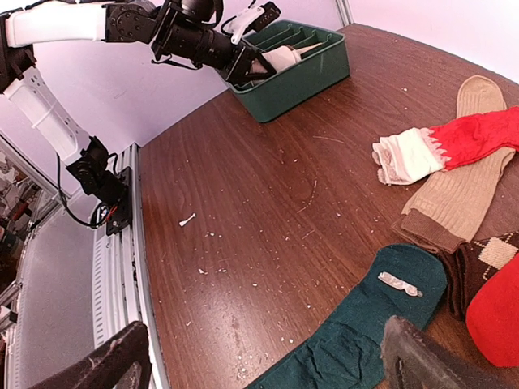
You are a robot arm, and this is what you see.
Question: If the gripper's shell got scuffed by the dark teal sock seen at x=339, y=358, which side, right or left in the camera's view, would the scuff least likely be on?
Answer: left

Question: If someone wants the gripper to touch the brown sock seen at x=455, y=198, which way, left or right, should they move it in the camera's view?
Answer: right

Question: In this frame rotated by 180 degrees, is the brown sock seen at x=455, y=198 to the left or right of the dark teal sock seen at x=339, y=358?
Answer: left

